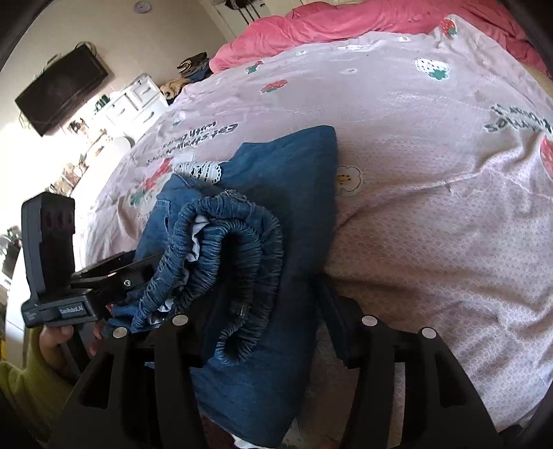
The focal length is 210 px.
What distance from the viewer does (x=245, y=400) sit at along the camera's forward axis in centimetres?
9.0

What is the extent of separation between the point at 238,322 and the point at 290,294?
3.1 centimetres

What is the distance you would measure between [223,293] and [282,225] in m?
0.053

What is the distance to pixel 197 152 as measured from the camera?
1.015 feet

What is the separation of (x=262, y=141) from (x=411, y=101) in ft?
0.628

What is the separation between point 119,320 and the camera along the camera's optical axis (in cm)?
13.0

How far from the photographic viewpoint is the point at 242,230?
0.109 m

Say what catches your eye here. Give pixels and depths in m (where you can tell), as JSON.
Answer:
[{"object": "wall TV", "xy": [62, 90]}, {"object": "elastic waistband", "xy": [235, 262], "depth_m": 0.111}]

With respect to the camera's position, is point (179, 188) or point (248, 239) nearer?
point (248, 239)

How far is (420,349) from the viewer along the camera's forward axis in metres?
0.054

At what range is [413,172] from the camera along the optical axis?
13.0cm

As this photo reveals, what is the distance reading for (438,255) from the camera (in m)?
0.092

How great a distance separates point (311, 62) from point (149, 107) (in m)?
1.440

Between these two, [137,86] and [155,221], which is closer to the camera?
[155,221]

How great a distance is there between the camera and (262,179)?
0.153m

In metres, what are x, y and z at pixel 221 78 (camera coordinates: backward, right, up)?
(-0.569, -0.178, 0.500)

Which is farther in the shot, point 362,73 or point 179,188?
point 362,73

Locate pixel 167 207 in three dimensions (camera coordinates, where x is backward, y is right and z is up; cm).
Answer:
(-15.7, -8.8, 1.6)
